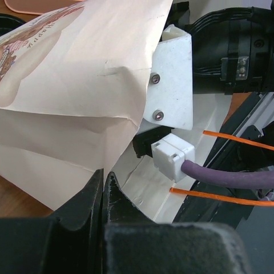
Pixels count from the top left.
Q1. fingertips to the paper bag at pixel (63, 102), forward component along the gripper's axis only? A rough figure will do. Don't use digits.
A1. Fifteen millimetres.

Q2. hmm, the paper bag at pixel (63, 102)... left of my hand or right?
A2. Left.

